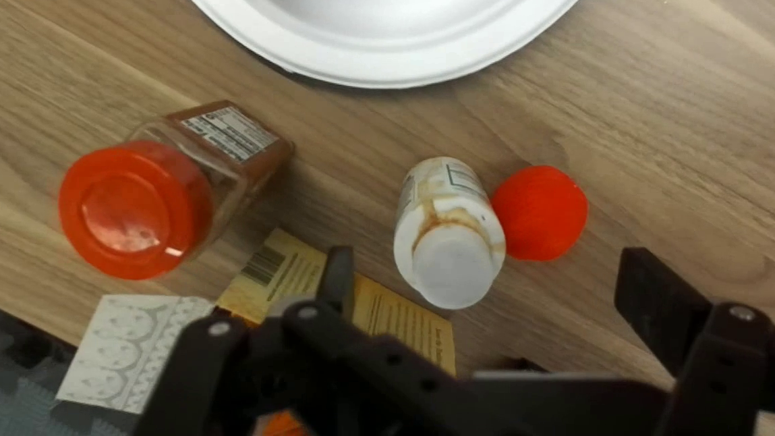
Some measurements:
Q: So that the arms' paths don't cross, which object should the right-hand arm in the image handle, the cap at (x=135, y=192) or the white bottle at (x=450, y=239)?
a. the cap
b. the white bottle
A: b
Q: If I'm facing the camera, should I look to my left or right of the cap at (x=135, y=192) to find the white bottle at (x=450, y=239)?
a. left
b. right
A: a
